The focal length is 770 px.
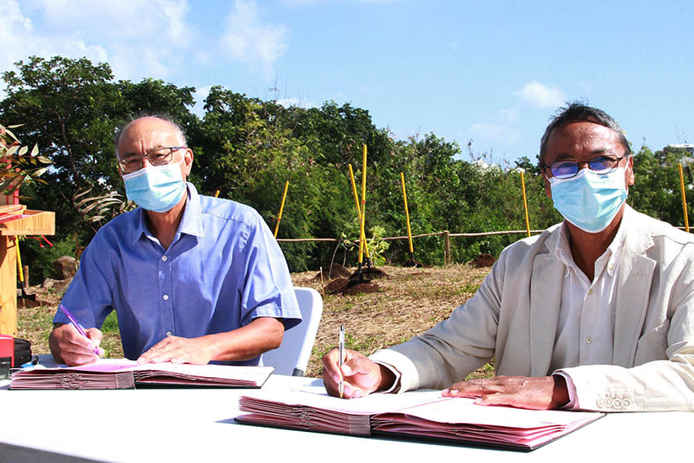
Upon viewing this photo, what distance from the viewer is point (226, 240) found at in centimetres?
270

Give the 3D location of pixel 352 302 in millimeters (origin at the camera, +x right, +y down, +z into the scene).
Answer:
(65, 834, 9110)

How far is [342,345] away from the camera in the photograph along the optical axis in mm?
1670

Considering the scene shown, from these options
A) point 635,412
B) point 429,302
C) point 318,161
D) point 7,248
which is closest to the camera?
point 635,412

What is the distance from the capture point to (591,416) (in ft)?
4.63

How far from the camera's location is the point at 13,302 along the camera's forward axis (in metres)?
3.52

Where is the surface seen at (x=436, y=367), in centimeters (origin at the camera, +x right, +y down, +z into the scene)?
(23, 35, 201)

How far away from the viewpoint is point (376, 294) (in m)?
9.63

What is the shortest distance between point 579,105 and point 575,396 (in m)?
0.89

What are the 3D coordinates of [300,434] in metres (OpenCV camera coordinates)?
(-0.08, 0.36, 1.38)

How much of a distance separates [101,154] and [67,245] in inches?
174

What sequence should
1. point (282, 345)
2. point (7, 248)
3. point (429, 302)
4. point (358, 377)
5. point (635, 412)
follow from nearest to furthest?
point (635, 412) → point (358, 377) → point (282, 345) → point (7, 248) → point (429, 302)

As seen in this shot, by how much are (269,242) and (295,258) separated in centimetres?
1090

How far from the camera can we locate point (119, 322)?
2.80 metres

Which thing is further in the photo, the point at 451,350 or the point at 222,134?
the point at 222,134

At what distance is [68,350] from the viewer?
210 cm

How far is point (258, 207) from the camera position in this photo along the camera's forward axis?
1447 cm

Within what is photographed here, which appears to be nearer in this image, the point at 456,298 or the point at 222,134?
the point at 456,298

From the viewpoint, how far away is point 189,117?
2336 cm

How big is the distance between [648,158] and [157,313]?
15.0 meters

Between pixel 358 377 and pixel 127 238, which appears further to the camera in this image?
pixel 127 238

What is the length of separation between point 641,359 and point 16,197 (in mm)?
2735

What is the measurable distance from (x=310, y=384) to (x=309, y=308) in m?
0.65
